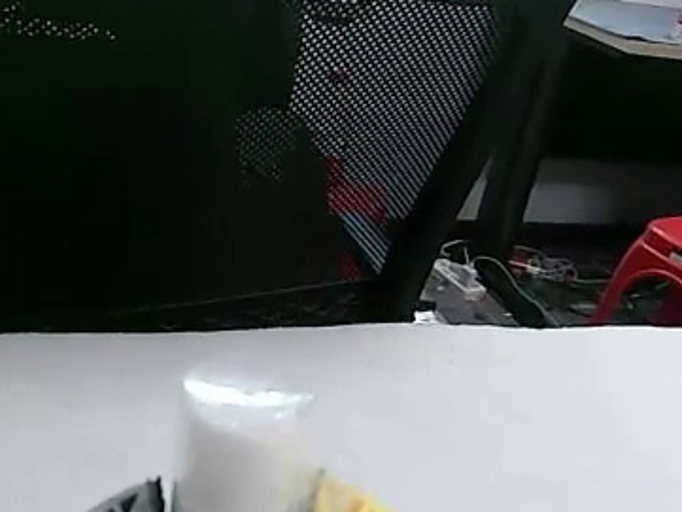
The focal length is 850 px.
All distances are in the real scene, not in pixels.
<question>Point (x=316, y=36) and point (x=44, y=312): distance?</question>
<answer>Around 25.6 centimeters.</answer>
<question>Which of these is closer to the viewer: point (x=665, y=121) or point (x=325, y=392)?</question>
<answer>Going with point (x=325, y=392).</answer>
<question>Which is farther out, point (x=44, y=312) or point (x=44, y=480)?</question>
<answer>The farther one is point (x=44, y=312).</answer>
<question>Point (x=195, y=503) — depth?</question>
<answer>It's roughly 11.5 centimeters from the lens.</answer>
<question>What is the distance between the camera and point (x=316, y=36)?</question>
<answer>I'd estimate 47.3 centimeters.</answer>
